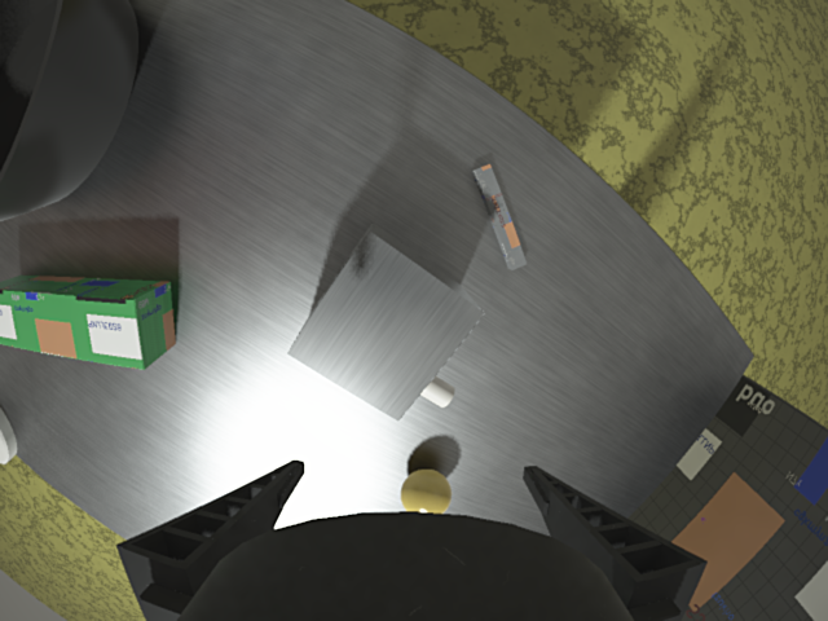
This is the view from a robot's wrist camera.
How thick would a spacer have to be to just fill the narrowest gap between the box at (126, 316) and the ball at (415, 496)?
0.198 metres

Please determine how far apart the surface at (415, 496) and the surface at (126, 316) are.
0.230 metres

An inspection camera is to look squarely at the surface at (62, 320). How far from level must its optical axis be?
90 deg

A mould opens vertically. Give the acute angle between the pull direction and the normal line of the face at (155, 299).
90 deg

